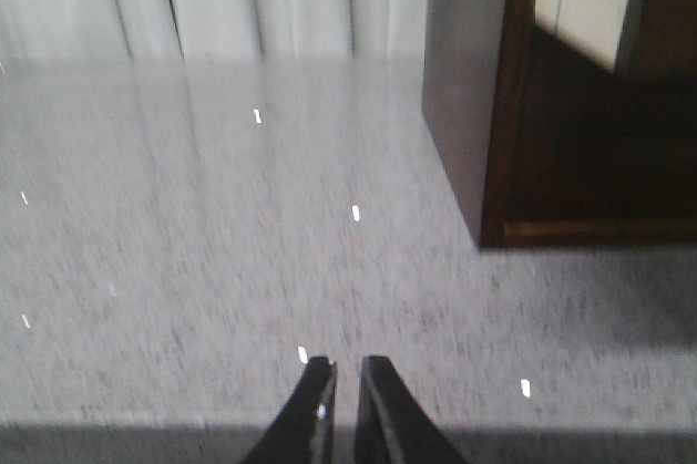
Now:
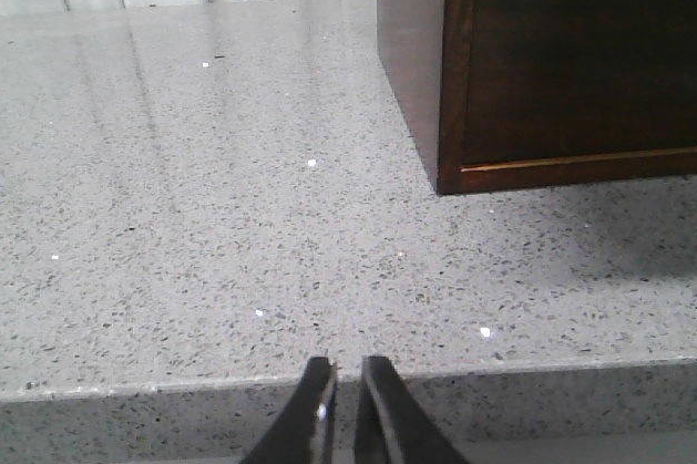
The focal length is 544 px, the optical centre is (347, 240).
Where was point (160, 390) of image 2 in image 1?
[205, 420]
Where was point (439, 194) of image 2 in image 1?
[481, 251]
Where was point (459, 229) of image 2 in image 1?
[500, 286]
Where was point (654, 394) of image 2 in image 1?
out of view
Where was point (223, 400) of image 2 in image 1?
hidden
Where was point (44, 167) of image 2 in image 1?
[105, 205]
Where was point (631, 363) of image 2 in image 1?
[673, 430]
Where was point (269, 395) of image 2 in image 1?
hidden
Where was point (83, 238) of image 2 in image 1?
[140, 273]
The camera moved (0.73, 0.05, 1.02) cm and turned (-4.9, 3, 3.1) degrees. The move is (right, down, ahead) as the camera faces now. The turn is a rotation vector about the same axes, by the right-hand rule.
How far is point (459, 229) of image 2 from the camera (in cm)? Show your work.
In image 1: (500, 286)
Lens distortion: small
Without the rotation = (500, 286) rotated by (4.9, -3, -3.1) degrees = (470, 232)
Shift in x = 470 - 459 = 11 px
Pixels from centre = 470 - 347 = 123 px
Depth = (focal length * move right - pixels from centre * move ahead) / shift = (544 * 0.73 - 123 * 1.02) / 11 = (397.12 - 125.46) / 11 = 271.66 / 11 = 24.7 cm
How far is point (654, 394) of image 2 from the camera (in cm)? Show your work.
In image 1: out of view, so can't triangulate
Depth ≈ 19.2 cm
